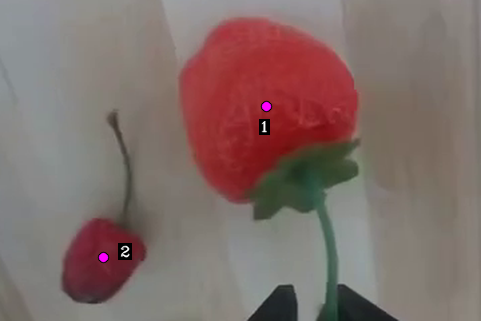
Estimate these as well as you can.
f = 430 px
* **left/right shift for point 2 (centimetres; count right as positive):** -5
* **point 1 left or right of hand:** left
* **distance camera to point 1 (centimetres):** 8
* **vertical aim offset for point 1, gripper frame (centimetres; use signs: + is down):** -5
